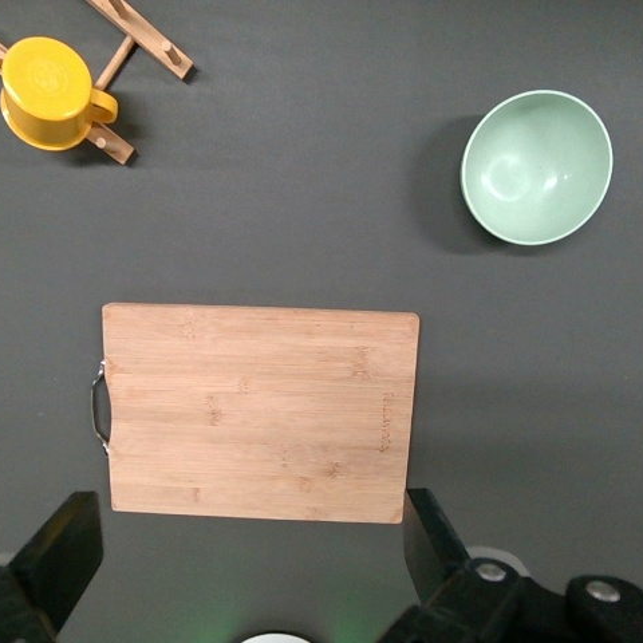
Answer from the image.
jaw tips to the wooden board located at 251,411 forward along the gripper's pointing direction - 16 inches.
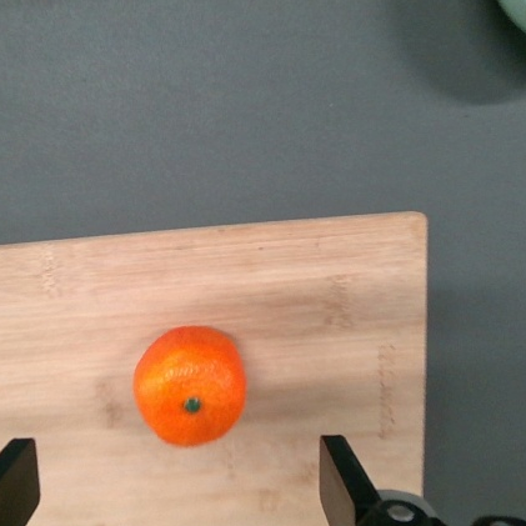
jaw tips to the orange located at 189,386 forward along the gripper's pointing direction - 4 inches.
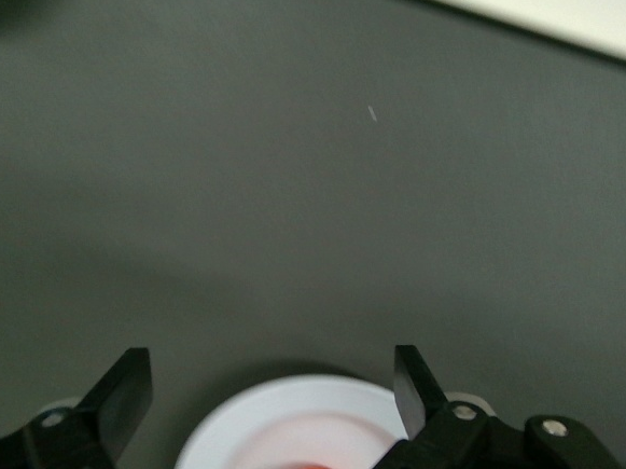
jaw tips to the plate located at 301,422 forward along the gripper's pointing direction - 6 inches.
